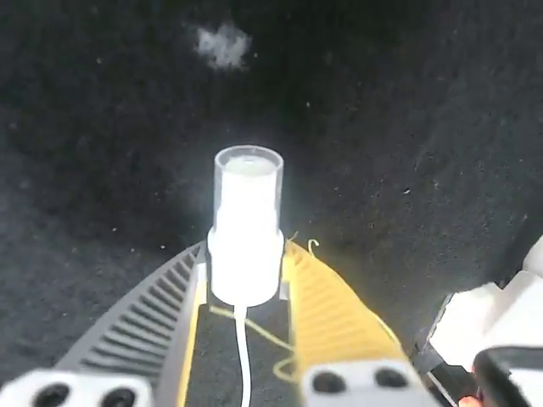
From the viewpoint of this photo, the spot at (163, 36) is 85mm away.
Weighing the spot at (30, 246) against the spot at (459, 116) for camera distance, the nearer is the spot at (30, 246).
Between the spot at (347, 346) and the spot at (297, 247), the one closer to the camera is the spot at (347, 346).
The estimated depth of the spot at (258, 30) from the camera is 92mm.
